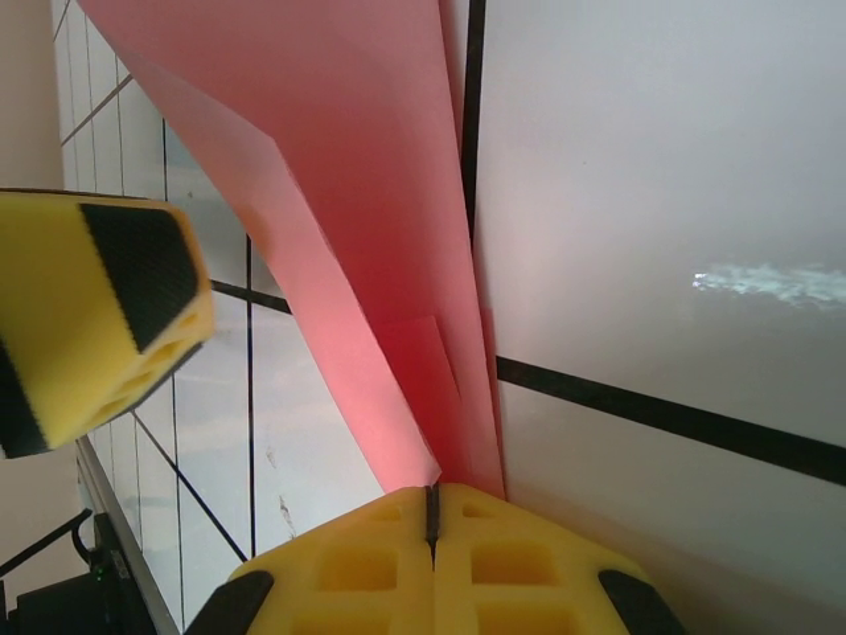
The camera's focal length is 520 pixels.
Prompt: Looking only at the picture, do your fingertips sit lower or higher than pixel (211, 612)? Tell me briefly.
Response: In the picture, the fingertips appear higher than pixel (211, 612).

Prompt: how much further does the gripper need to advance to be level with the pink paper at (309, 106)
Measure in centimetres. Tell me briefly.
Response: The gripper's remaining advance to be level with the pink paper at (309, 106) is 3.4 cm.

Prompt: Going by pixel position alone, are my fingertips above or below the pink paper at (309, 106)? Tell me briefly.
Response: The fingertips appear below the pink paper at (309, 106) in the photo.

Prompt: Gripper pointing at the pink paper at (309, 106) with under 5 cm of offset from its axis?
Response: No.

